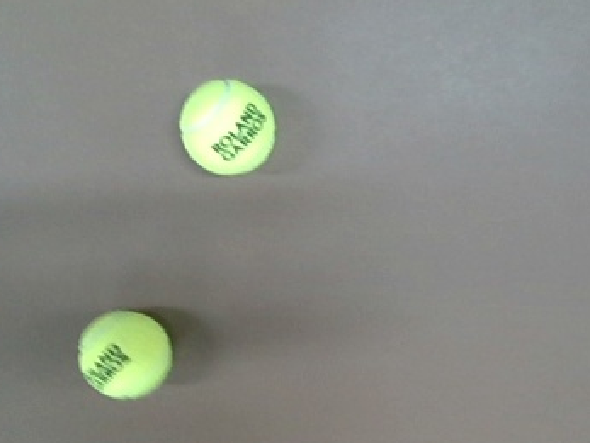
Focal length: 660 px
Query: distance from camera to the surface at x=544, y=409?
A) 21 in
B) 13 in
Result: A
Query: distance from camera to the surface at x=305, y=157?
A) 21 in
B) 11 in
Result: A
Query: distance from camera to the surface at x=296, y=153?
A) 45 in
B) 21 in
Result: B
Query: distance from camera to the surface at x=325, y=53?
A) 38 in
B) 70 in
C) 131 in
D) 20 in
Result: D
Query: distance from camera to the surface at x=359, y=51?
A) 40 in
B) 80 in
C) 20 in
Result: C
